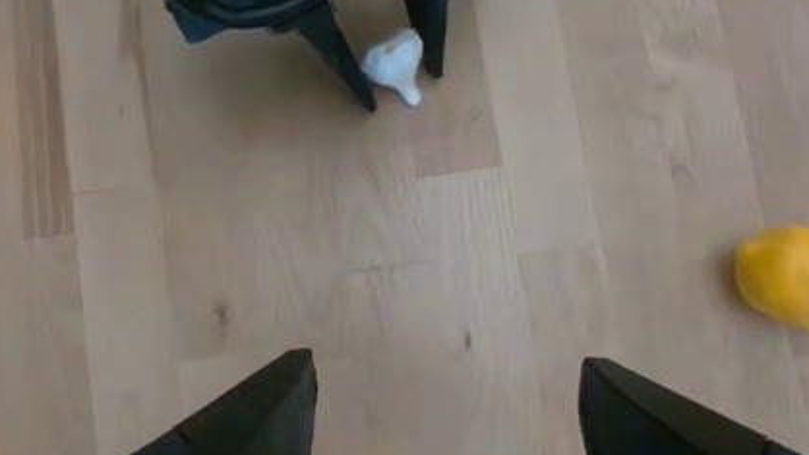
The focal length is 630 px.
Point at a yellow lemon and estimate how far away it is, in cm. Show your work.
Location: (808, 283)
Edges: (806, 227), (806, 328)
Size in the image = 328 − 227 = 101 px
True size ≈ 5.0 cm
Distance = focal length × true size / size in the image = 630 × 5.0 / 101 = 31.2 cm
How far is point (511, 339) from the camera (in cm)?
33.4
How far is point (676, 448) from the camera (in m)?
0.077
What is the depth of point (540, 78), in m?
0.352
